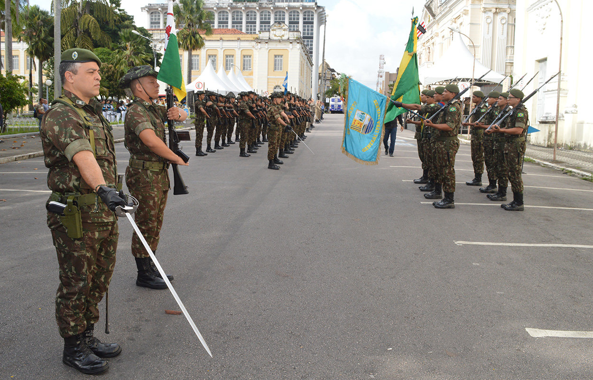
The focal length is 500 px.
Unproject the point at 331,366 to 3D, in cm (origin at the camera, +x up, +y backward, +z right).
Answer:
(-110, -314, 22)

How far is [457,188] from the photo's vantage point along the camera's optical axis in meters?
10.4

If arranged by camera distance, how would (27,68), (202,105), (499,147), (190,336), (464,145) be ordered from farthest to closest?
1. (27,68)
2. (464,145)
3. (202,105)
4. (499,147)
5. (190,336)

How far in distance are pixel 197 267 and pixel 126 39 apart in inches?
1921

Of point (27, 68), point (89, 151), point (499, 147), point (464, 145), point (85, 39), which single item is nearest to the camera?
point (89, 151)

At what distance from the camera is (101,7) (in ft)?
150

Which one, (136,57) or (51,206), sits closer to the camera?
(51,206)

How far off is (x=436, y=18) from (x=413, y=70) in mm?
50044

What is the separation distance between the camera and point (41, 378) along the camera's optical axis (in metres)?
2.96

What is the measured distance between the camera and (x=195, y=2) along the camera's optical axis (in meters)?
48.4

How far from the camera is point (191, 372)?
9.98 feet

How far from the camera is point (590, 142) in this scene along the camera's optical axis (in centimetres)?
1898

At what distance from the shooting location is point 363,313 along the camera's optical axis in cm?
395

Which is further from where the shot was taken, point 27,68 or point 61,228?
point 27,68

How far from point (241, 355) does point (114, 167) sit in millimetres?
1464

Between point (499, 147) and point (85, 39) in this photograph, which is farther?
point (85, 39)

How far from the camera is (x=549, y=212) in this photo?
8125 mm

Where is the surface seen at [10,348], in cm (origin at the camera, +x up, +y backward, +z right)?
(-104, -329, -187)

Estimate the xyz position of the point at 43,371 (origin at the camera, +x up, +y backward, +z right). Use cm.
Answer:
(-109, -304, -153)

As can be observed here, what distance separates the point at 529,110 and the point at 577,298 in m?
23.1

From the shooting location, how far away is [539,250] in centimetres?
590

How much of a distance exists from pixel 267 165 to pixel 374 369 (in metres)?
10.5

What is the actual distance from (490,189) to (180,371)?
824 centimetres
